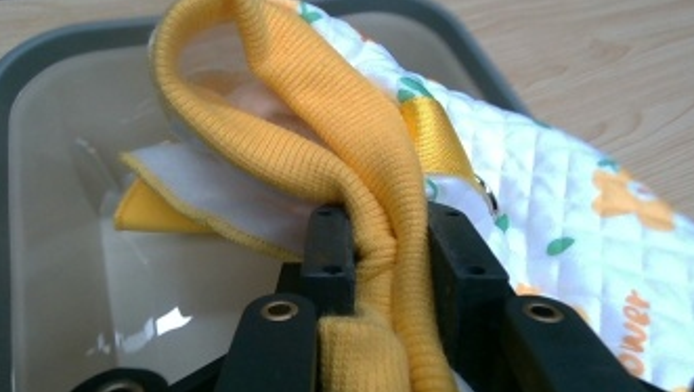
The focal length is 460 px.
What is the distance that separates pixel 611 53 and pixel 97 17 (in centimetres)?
38.4

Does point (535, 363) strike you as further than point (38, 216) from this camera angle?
No

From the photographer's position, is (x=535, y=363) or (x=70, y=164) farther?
(x=70, y=164)

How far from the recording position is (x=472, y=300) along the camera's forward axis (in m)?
0.077

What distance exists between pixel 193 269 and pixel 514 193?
15.4cm

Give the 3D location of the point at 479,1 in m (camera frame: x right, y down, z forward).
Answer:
(0.109, -0.161, 0.382)

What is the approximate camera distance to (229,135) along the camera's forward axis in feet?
0.319

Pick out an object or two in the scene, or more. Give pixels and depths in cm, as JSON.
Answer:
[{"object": "orange ribbed cuff", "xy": [336, 151], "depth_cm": 11.1}]

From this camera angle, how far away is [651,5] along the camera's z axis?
411mm

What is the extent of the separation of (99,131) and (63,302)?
0.084m

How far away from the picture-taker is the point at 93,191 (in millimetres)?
224

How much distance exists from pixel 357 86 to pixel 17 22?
0.310 m

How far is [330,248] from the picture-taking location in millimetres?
86

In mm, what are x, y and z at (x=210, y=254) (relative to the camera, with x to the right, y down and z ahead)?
(-69, 30, 227)

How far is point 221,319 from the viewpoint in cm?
21.1

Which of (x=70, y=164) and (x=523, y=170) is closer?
(x=523, y=170)

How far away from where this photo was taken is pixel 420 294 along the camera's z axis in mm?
89

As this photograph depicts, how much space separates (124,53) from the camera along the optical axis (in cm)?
19.4
